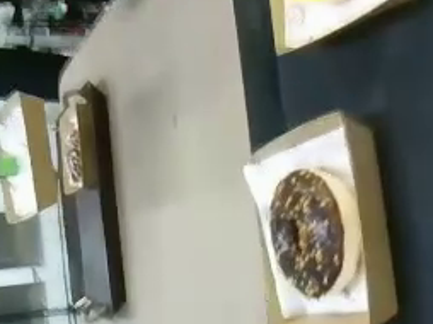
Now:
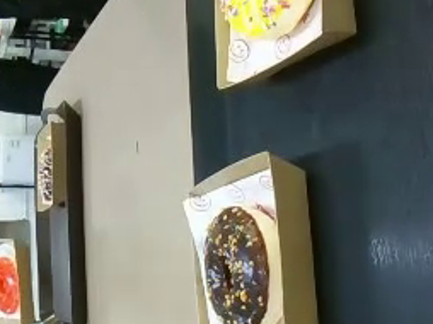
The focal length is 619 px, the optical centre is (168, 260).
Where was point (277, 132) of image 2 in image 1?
[338, 95]
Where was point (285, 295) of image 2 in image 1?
[363, 253]
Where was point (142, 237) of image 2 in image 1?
[186, 211]
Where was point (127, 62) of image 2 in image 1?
[156, 37]
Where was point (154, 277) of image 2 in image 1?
[202, 249]
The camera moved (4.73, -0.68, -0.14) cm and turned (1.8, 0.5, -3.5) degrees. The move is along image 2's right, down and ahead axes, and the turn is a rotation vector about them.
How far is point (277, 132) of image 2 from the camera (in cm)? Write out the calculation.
In image 1: (338, 95)
Lens distortion: too large to triangulate
Depth by eye ≈ 43.3 cm
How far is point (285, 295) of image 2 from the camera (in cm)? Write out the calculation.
In image 1: (363, 253)
Lens distortion: too large to triangulate
Depth by eye ≈ 38.1 cm
